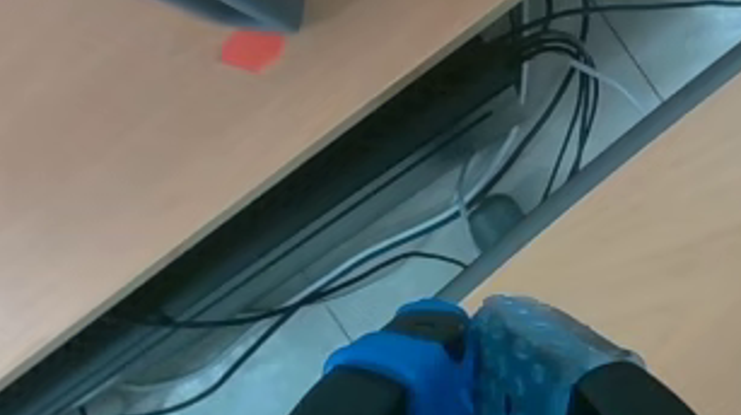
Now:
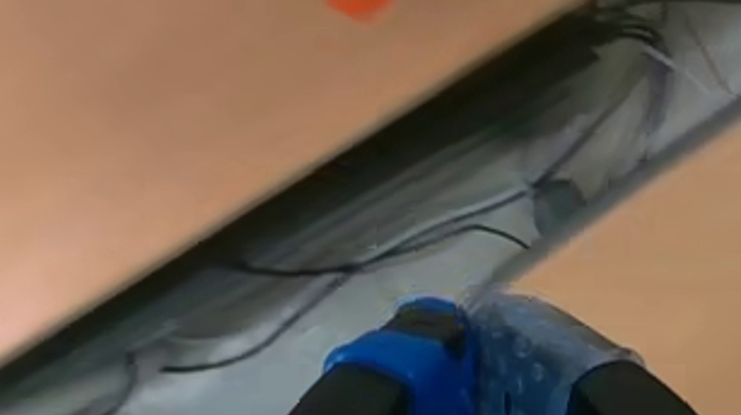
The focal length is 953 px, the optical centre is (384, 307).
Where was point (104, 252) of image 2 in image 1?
[15, 327]
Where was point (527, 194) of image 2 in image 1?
[462, 214]
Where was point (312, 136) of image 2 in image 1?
[216, 192]
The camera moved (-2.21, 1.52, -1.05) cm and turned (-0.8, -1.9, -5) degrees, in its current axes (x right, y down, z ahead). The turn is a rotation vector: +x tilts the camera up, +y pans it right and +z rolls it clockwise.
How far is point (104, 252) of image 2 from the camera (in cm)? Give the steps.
Match in image 1: (15, 327)
Lens distortion: small
Corrected for the turn = (15, 327) rotated by (0.8, 1.9, 5) degrees = (51, 283)
Shift in x = 51 − 104 = -53 px
Pixels from centre = 51 − 384 = -333 px
Depth = (focal length × move right − pixels from centre × move ahead) / shift = (953 × (-2.21) − (-333) × (-1.05)) / (-53) = (-2106.13 − 349.65) / (-53) = -2455.78 / (-53) = 46.3 cm
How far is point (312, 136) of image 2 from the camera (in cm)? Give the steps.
Match in image 1: (216, 192)
Lens distortion: small
Corrected for the turn = (216, 192) rotated by (0.8, 1.9, 5) degrees = (259, 166)
Shift in x = 259 − 312 = -53 px
Pixels from centre = 259 − 384 = -125 px
Depth = (focal length × move right − pixels from centre × move ahead) / shift = (953 × (-2.21) − (-125) × (-1.05)) / (-53) = (-2106.13 − 131.25) / (-53) = -2237.38 / (-53) = 42.2 cm
